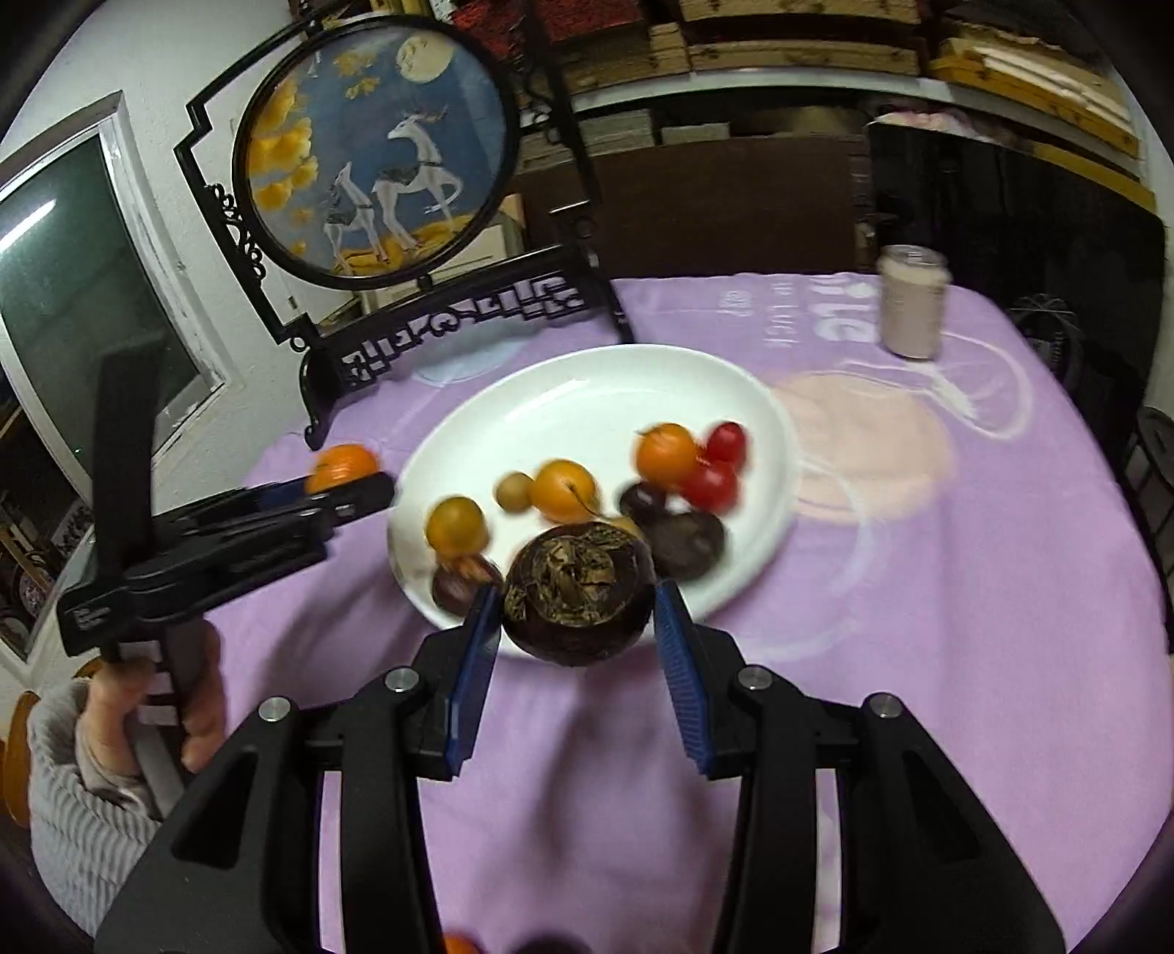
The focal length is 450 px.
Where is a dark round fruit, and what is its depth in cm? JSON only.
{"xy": [578, 599], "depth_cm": 11.0}
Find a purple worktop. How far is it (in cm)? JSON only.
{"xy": [954, 588], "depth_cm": 16.9}
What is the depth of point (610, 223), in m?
0.998
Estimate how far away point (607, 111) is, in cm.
82.1
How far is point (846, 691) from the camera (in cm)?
16.0
